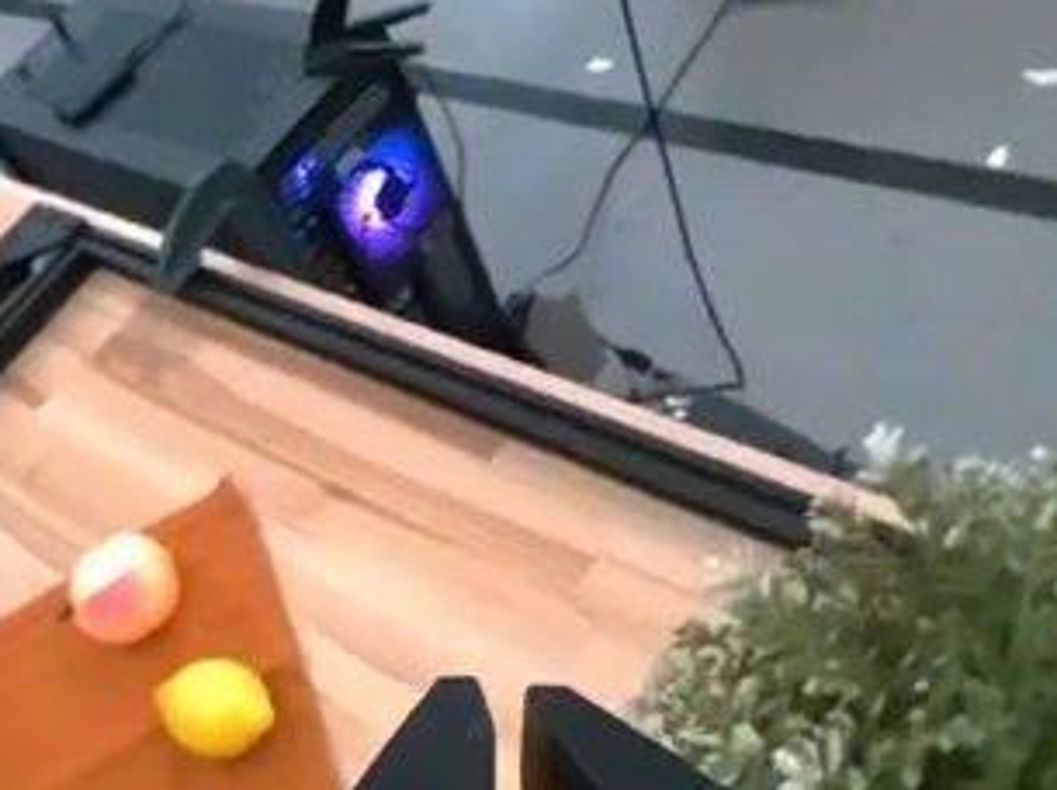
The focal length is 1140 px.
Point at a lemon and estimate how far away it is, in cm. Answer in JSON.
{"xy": [216, 705], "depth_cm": 49.0}
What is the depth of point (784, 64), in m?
1.817
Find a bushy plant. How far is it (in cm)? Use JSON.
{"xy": [1055, 698], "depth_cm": 21.4}
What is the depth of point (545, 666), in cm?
48.5
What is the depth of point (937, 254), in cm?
151.4
